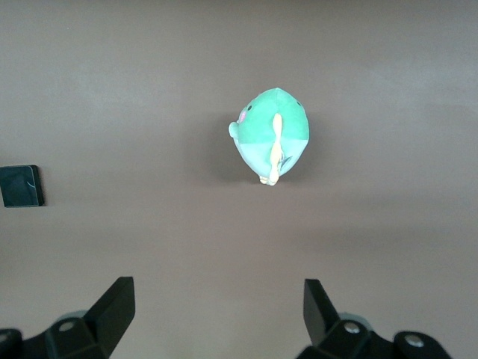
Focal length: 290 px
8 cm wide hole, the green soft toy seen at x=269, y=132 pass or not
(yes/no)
No

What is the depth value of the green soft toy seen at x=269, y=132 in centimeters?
I'd estimate 38.5 cm.

